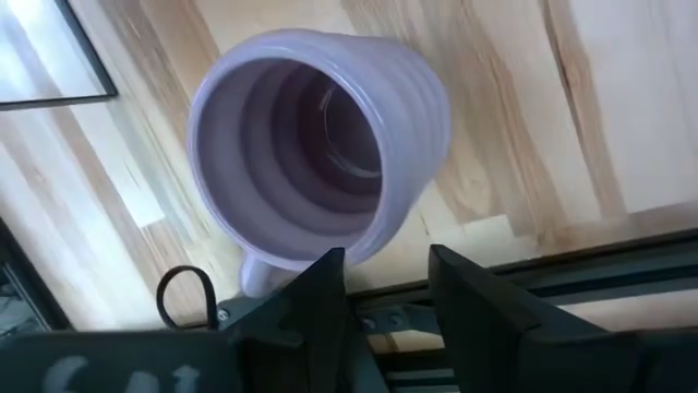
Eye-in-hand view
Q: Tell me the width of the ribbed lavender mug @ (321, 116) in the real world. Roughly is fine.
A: 8cm
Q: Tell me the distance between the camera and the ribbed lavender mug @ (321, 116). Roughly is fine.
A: 20cm
